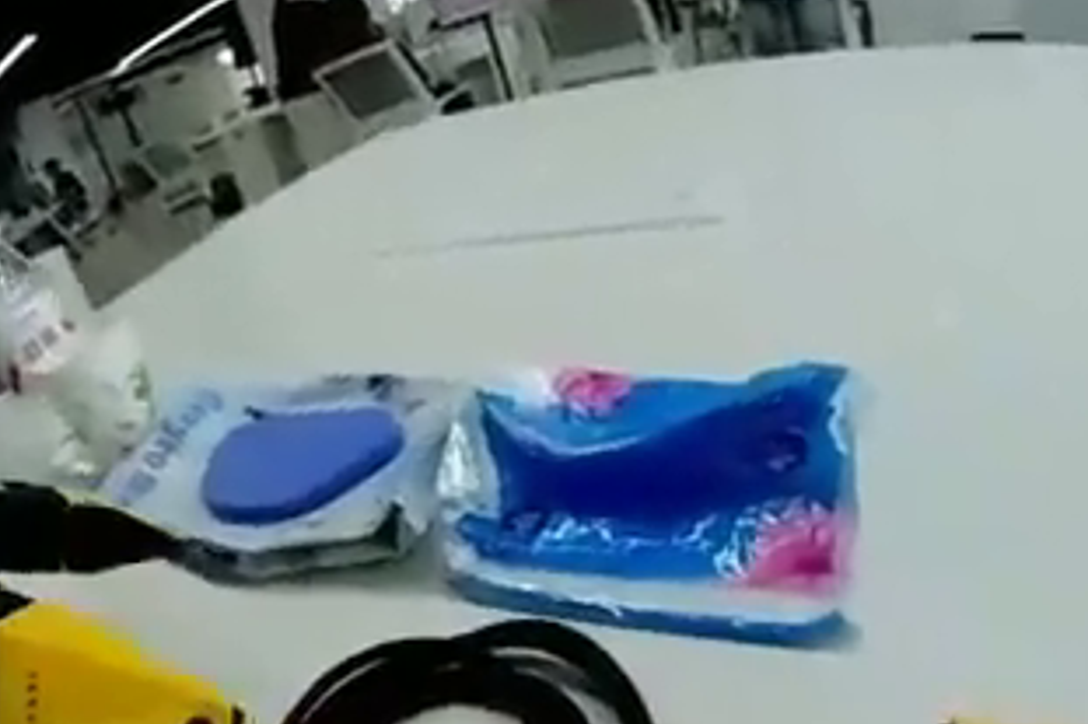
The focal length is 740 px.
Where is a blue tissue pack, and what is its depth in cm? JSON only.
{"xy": [606, 498], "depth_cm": 23.4}
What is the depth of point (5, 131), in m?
4.376
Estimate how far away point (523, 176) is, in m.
0.651
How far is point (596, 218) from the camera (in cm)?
49.3
